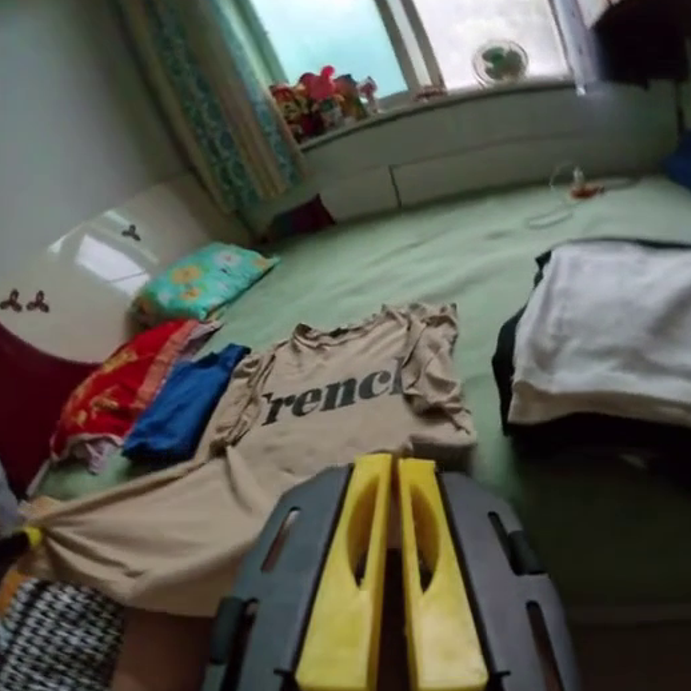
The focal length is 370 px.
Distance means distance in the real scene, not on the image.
Pixel (639, 192) and pixel (306, 140) are 147.1 centimetres apart.
As the crow flies, pixel (482, 652) to pixel (140, 379) is 120.1 centimetres.
In camera coordinates, pixel (306, 140) has a depth of 182.3 centimetres.
